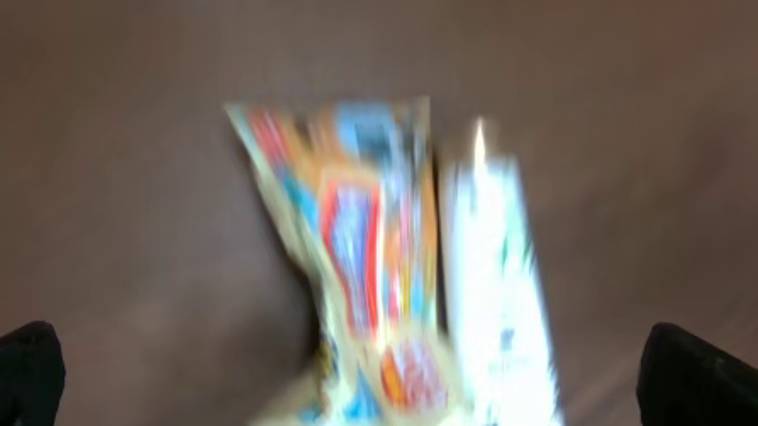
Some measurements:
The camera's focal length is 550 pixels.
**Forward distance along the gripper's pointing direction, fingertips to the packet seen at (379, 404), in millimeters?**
153mm.

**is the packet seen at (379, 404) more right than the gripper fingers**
Yep.

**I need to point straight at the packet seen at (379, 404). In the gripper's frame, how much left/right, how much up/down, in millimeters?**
Right 22mm; down 195mm.

